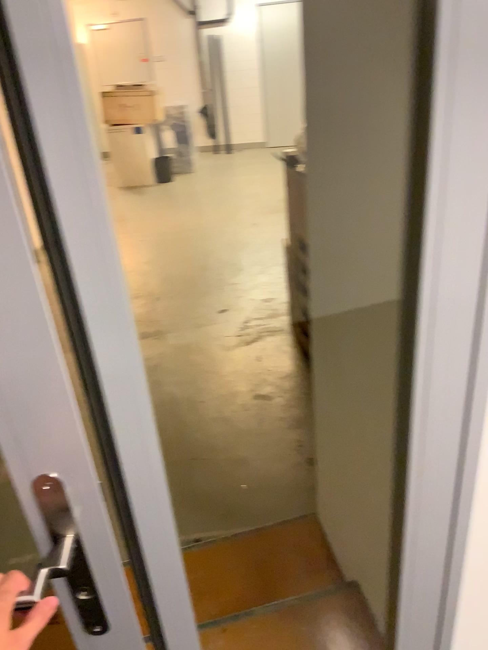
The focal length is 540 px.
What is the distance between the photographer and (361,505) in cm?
153

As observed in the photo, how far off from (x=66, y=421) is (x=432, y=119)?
59 cm

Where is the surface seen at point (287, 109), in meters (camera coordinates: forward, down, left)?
(2.70, -1.04, -0.22)

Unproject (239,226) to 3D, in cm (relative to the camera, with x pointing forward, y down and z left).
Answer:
(297, -51, 2)

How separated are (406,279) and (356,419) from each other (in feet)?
1.59

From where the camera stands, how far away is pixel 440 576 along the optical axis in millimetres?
1102

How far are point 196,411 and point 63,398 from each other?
8.21 ft

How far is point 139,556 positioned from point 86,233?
0.50m

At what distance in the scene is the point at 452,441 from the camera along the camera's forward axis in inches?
35.6

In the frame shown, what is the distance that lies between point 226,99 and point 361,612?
2.28 metres

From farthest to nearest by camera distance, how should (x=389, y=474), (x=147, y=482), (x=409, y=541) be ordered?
(x=389, y=474) → (x=409, y=541) → (x=147, y=482)

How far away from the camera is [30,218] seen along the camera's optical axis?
0.53m

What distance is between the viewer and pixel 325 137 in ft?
3.72

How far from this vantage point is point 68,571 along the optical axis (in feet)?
2.18

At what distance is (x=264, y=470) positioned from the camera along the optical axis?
2.62 m

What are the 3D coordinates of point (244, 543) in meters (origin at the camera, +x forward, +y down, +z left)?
(2.15, 0.90, 0.00)

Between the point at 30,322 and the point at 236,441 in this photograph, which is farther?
the point at 236,441

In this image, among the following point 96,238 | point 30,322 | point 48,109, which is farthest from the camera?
point 96,238

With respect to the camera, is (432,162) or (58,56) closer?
(58,56)

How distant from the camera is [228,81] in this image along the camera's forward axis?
2.64m

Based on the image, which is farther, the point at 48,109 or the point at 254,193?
the point at 254,193

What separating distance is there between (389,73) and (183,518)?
6.64 ft

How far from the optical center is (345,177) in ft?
3.64
